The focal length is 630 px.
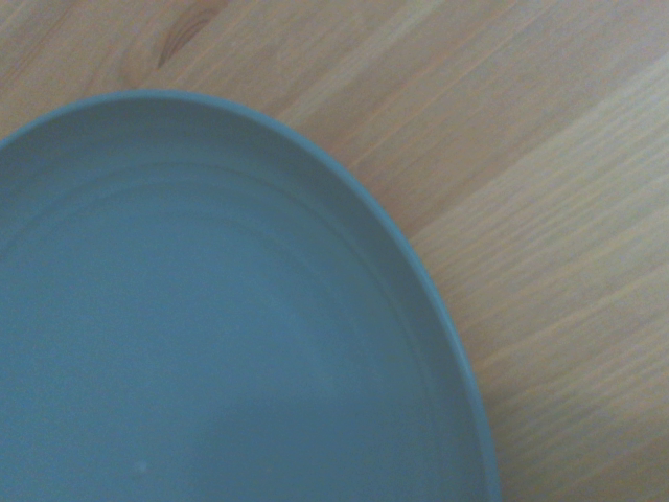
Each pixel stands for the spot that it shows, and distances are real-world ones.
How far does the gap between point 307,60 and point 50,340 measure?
0.380ft

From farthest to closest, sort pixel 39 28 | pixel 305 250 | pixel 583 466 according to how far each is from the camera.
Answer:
pixel 39 28
pixel 305 250
pixel 583 466

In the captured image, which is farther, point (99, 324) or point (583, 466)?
point (99, 324)

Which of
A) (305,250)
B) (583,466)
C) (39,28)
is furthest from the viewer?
(39,28)

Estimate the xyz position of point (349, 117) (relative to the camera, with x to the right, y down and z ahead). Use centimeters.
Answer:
(0.5, -3.8, 17.1)

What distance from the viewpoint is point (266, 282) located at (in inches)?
6.75

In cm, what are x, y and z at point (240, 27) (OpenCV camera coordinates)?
(-2.7, -6.9, 18.9)

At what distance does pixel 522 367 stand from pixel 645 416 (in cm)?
2.7

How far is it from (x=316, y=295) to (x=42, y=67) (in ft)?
0.436

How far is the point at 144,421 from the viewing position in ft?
0.592

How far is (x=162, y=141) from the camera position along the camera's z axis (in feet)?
0.593

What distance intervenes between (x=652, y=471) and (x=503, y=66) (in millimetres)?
98

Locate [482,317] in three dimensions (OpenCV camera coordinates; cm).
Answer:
(3.6, 1.4, 15.1)

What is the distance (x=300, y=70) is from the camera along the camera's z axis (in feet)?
0.588

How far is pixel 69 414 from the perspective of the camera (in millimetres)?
191

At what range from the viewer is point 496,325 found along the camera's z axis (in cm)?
14.9

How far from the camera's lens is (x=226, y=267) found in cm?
17.7

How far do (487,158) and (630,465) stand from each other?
0.076 meters

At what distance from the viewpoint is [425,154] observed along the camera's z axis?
0.530ft

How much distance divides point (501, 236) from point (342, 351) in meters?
0.048

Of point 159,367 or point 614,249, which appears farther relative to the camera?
point 159,367

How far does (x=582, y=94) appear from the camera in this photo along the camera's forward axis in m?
0.149

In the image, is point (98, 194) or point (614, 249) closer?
point (614, 249)
